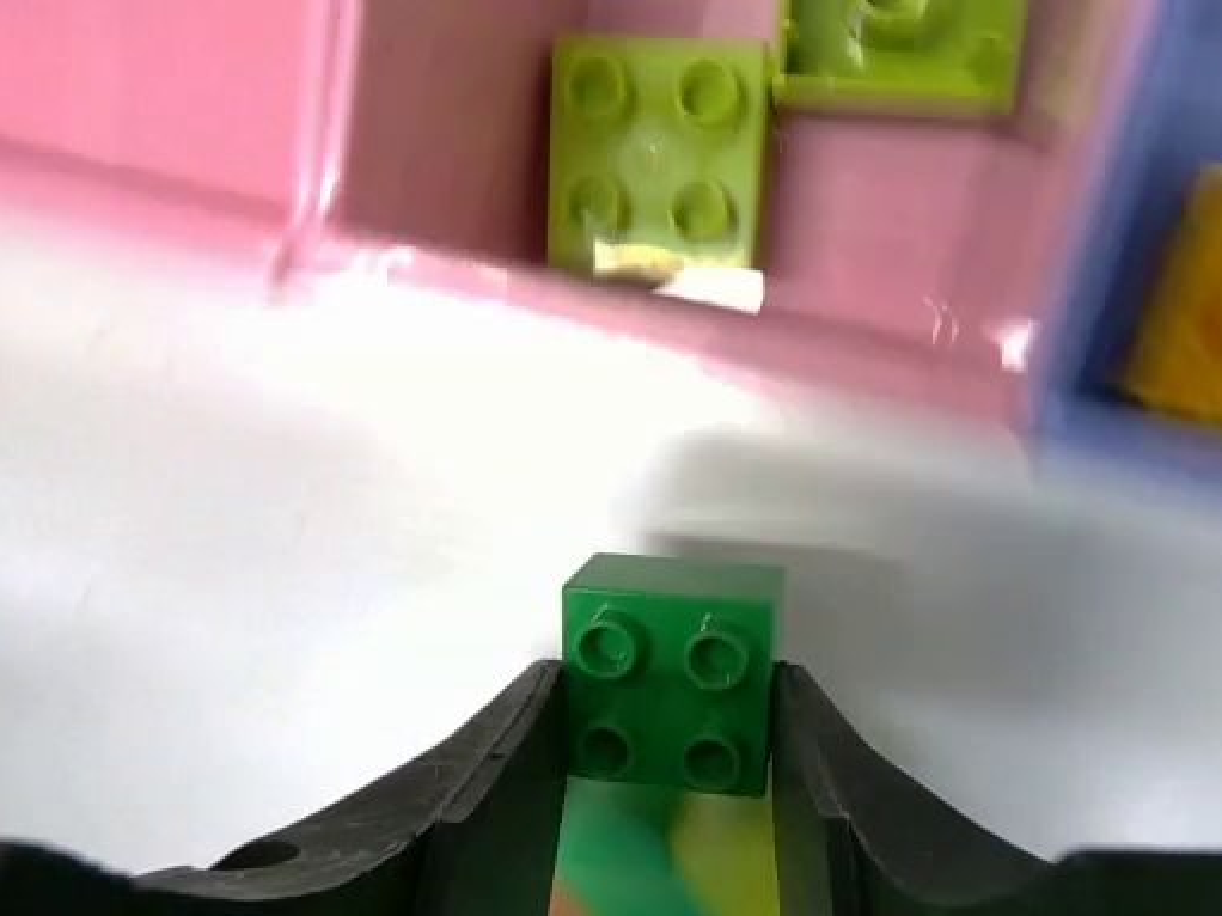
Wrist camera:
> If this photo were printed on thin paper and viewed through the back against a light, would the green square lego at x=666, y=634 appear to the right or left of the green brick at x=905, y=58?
Right
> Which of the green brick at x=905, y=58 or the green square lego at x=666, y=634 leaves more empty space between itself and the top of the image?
The green square lego
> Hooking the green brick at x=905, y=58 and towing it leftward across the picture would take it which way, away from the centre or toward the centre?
Toward the centre
